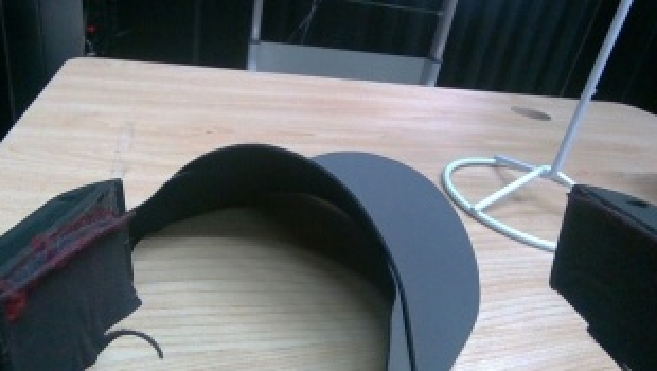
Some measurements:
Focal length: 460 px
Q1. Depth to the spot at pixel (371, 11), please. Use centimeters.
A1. 205.1 cm

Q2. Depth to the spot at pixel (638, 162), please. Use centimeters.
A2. 49.5 cm

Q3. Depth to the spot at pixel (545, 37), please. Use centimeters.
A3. 245.1 cm

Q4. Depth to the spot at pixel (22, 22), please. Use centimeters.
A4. 119.4 cm

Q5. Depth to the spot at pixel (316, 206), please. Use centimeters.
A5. 29.7 cm

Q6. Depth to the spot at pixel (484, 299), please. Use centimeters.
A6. 24.5 cm

